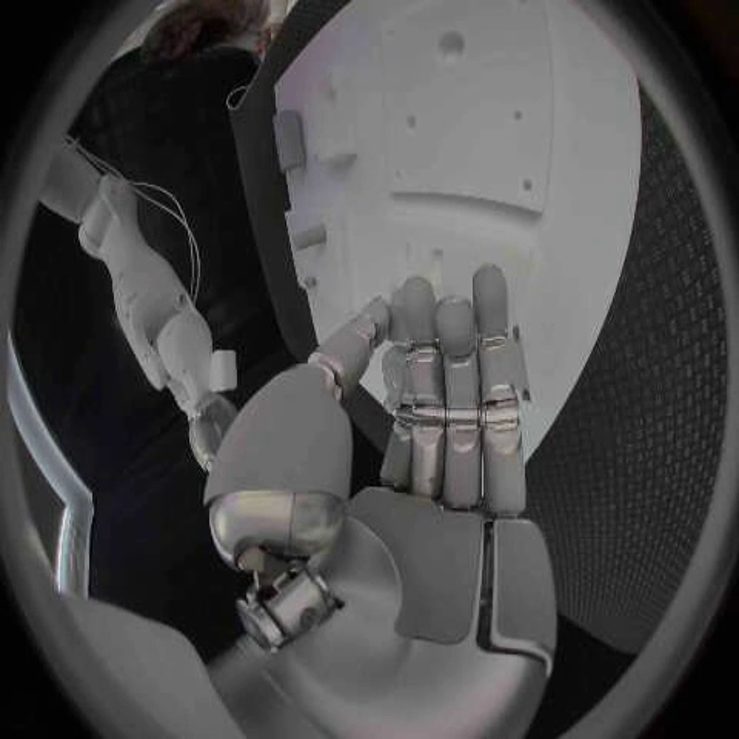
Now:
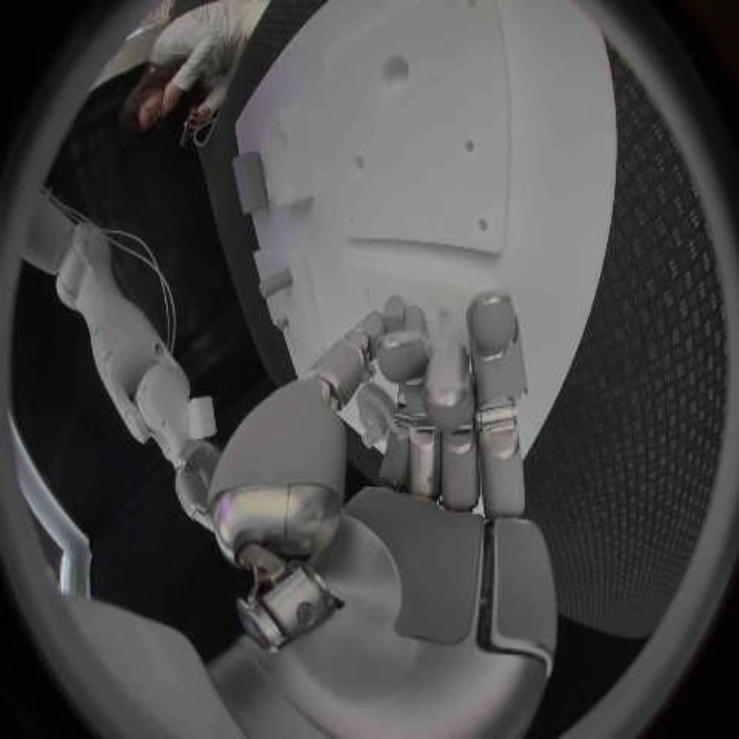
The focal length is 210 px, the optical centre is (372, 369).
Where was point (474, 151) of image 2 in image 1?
[522, 120]
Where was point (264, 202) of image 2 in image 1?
[302, 159]
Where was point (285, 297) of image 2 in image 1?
[316, 254]
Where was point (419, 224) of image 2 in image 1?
[466, 180]
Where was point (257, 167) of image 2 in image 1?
[297, 126]
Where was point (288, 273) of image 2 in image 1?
[322, 228]
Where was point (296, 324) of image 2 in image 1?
[324, 282]
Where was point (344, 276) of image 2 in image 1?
[383, 230]
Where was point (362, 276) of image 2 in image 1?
[404, 229]
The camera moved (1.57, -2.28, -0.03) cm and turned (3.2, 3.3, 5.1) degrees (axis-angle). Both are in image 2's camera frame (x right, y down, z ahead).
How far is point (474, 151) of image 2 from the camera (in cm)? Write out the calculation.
In image 1: (522, 120)
Lens distortion: too large to triangulate
Estimated depth ≈ 6.9 cm
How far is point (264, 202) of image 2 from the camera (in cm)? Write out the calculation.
In image 1: (302, 159)
Lens distortion: too large to triangulate
Estimated depth ≈ 19.4 cm
